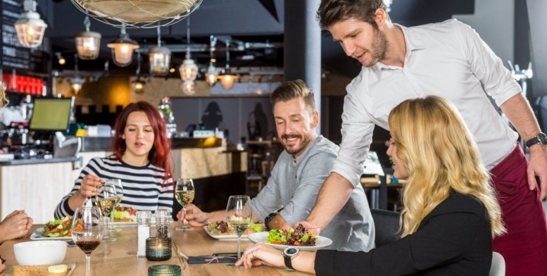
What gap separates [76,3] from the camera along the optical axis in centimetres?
221

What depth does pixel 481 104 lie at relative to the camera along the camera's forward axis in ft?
7.91

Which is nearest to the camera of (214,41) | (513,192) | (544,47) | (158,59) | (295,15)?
(513,192)

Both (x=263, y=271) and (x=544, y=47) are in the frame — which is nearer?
(x=263, y=271)

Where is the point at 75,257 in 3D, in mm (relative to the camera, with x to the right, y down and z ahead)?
(-658, 397, 2062)

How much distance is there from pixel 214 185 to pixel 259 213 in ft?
26.0

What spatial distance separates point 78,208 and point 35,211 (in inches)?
172

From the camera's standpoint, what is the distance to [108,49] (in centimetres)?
1351

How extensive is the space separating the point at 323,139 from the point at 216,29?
307 inches

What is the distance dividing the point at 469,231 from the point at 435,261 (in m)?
0.12

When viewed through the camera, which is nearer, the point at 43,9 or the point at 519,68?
the point at 519,68

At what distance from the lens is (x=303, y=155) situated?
9.71ft

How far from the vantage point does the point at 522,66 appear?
26.2 feet

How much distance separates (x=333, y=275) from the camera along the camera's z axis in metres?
1.74

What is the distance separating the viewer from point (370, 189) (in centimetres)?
699

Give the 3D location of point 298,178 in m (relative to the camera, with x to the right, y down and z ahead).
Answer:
(0.12, 0.19, 2.95)

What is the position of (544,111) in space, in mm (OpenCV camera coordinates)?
(3140, -310, 7211)

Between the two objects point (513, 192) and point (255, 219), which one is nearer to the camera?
point (513, 192)

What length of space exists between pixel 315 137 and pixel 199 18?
7.98 metres

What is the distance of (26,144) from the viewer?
22.5 feet

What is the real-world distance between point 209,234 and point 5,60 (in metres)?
8.40

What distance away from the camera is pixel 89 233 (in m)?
1.69

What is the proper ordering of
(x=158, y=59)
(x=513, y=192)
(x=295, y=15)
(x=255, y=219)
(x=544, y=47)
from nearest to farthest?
(x=513, y=192)
(x=255, y=219)
(x=295, y=15)
(x=544, y=47)
(x=158, y=59)
